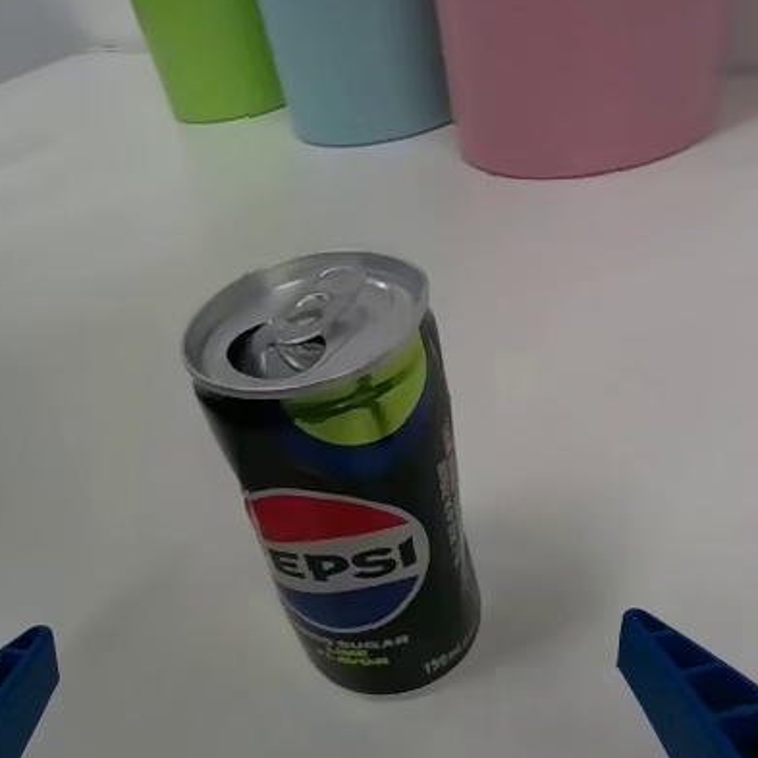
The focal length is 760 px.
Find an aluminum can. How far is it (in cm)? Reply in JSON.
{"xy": [336, 469], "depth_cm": 14.8}
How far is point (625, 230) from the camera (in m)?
0.359
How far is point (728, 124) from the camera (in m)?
0.425
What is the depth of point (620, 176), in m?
0.404
